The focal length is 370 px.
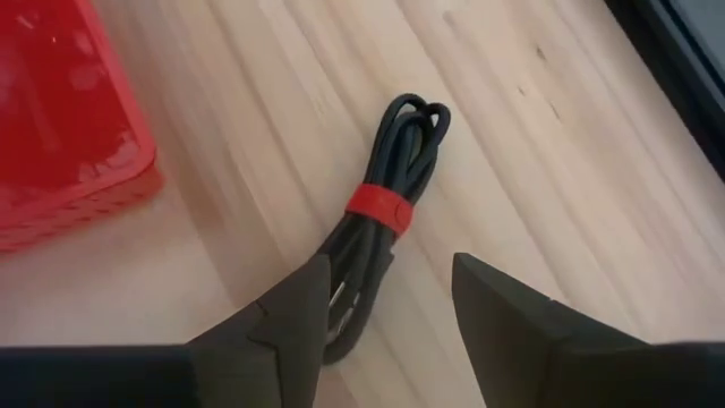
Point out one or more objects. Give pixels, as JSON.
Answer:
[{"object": "red band", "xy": [378, 207]}]

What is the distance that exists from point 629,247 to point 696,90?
0.106 m

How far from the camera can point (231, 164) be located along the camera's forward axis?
0.171 meters

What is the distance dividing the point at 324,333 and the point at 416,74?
15.2 cm

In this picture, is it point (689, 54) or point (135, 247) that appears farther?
point (689, 54)

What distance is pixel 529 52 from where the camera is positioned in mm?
214

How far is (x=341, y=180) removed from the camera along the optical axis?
0.178m

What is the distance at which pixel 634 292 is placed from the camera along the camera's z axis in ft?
0.634

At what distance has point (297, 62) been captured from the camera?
0.187m

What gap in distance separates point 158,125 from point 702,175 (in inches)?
11.92

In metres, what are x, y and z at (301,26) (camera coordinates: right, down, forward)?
(-0.030, -0.095, 0.192)

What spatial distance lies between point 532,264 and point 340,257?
4.08 inches

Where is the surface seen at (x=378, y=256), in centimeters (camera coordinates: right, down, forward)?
(0.8, 2.0, 14.9)

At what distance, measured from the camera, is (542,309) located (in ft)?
0.233

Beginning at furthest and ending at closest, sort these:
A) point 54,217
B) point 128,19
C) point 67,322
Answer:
point 128,19 → point 67,322 → point 54,217

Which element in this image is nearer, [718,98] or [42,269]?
[42,269]

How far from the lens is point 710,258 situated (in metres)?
0.206

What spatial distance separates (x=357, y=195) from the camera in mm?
154
